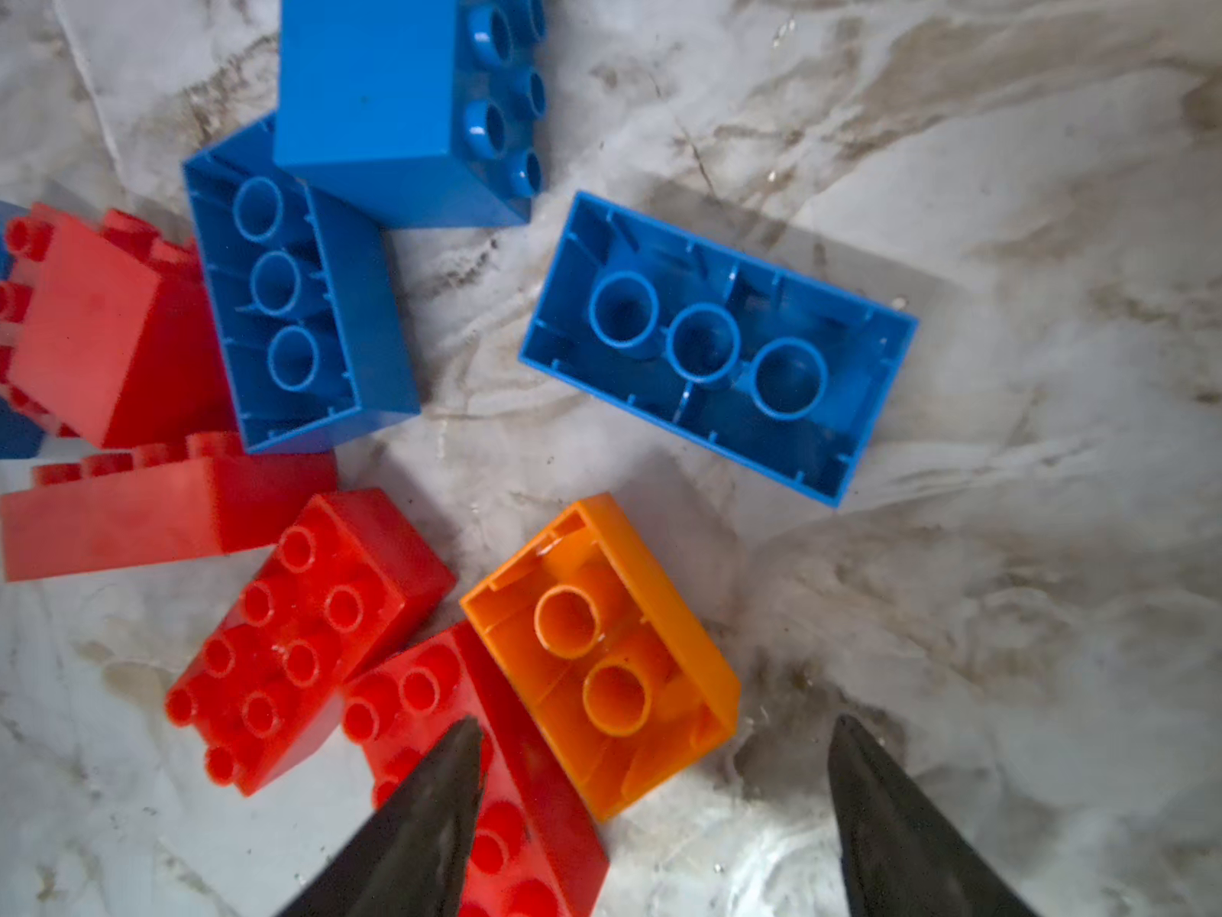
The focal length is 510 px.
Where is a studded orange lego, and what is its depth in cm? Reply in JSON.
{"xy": [623, 679], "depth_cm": 10.4}
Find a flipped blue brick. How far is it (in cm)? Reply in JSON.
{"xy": [694, 341], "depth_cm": 9.9}
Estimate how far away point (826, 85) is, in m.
0.107
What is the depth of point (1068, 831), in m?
0.099
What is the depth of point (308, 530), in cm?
11.1
